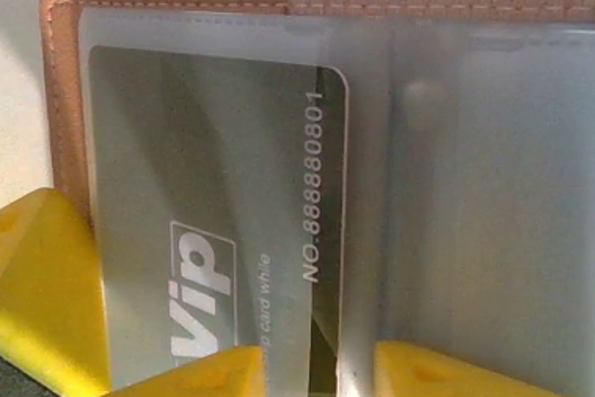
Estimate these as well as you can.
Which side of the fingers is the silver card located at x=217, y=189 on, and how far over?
0.015 m left.
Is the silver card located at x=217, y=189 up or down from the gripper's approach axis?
Up.
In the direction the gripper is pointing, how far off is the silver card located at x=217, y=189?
0.016 m.
